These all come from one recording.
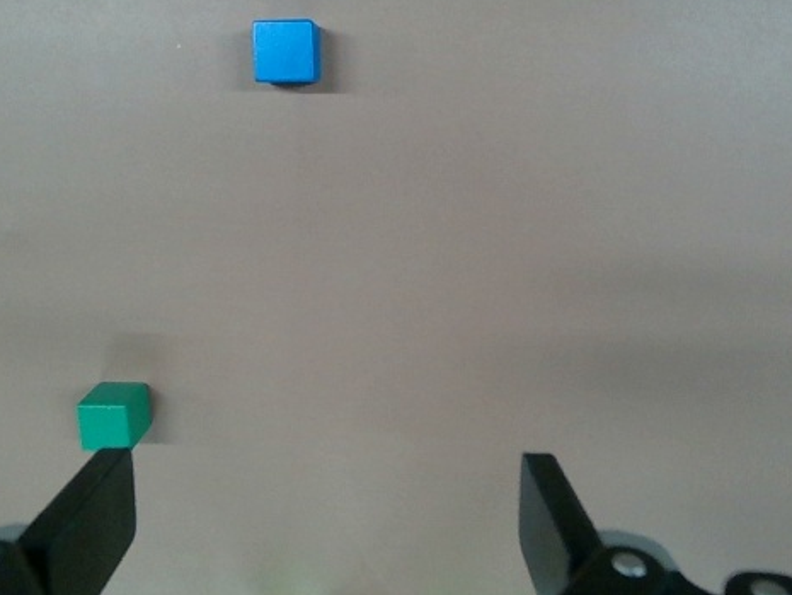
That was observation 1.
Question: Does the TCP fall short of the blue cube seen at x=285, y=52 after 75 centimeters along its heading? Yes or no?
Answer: No

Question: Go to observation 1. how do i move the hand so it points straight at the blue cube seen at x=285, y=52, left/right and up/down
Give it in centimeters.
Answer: 6.0 left, 15.9 up

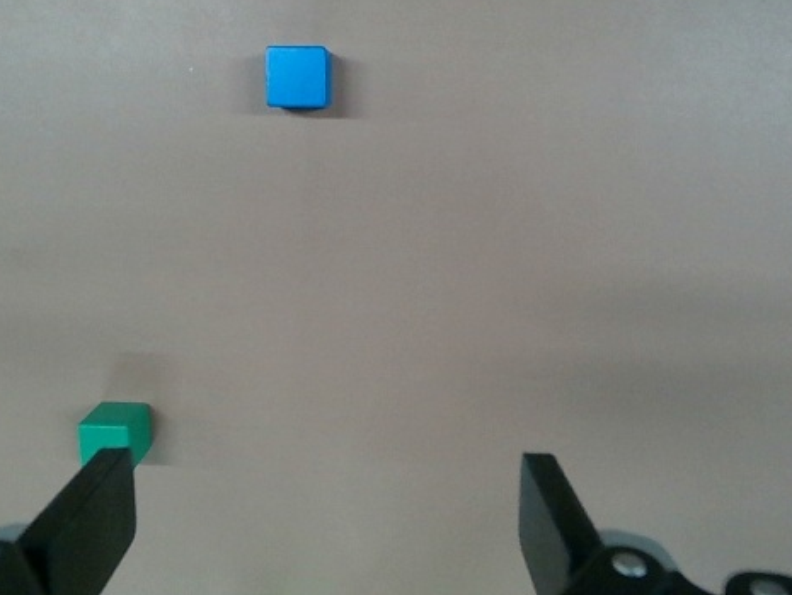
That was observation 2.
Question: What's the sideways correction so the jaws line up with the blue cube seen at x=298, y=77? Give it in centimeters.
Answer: 5.0 left

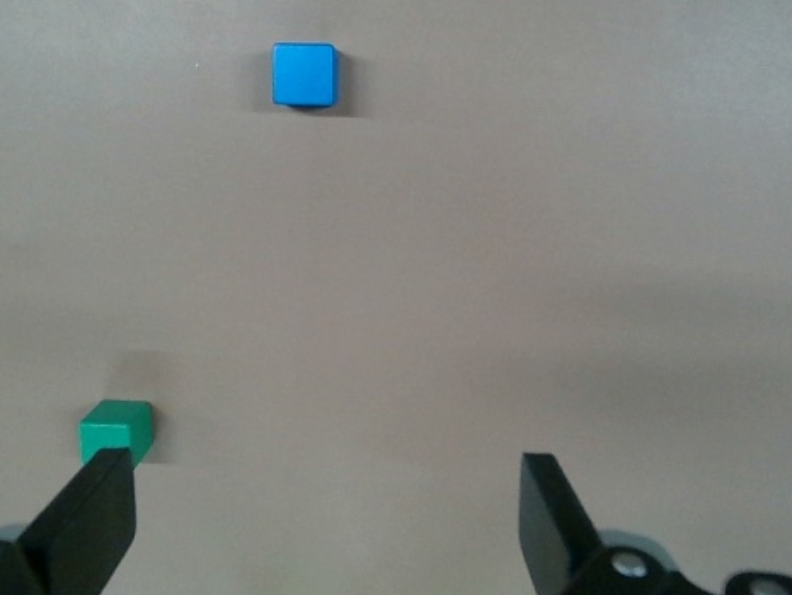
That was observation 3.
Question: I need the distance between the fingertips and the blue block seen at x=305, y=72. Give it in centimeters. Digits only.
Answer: 41.7

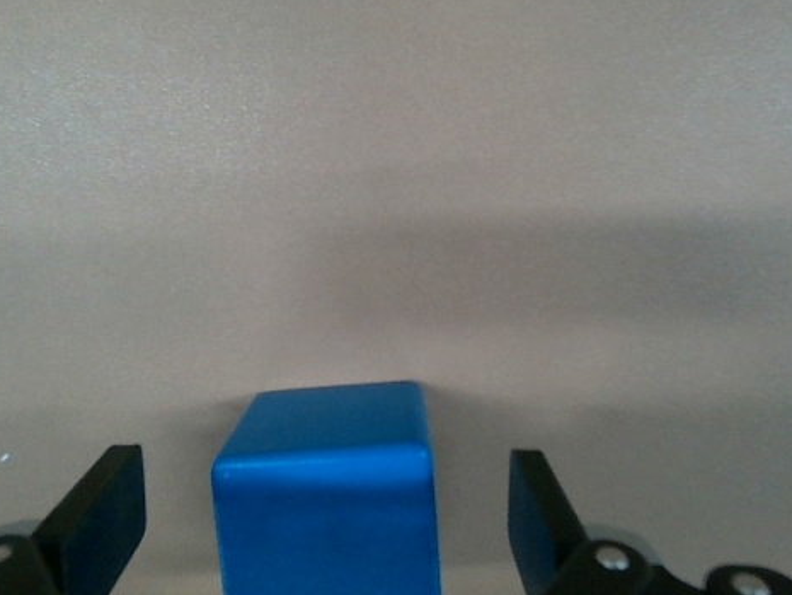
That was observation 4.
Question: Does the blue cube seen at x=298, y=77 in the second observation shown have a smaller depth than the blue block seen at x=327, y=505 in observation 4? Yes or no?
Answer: No

